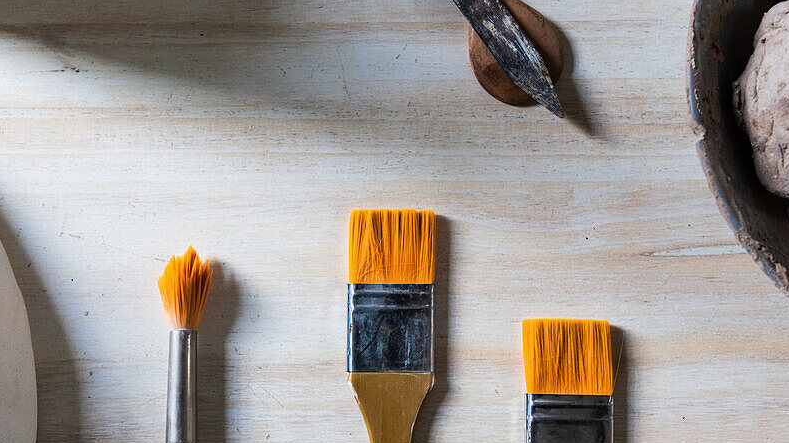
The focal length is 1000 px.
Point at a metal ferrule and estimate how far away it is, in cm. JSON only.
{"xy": [181, 402], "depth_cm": 29.3}
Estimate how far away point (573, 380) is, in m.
0.294
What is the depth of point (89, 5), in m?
0.306
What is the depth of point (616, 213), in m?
0.304
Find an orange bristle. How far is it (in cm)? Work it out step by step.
Location: (567, 356)
Endpoints: (522, 345), (612, 367)
Size in pixels = sqrt((612 - 522)**2 + (367 - 345)**2) = 93 px
True size ~ 2.7 cm
Distance from the camera = focal length * true size / size in pixels = 1000 * 2.7 / 93 = 29.0 cm
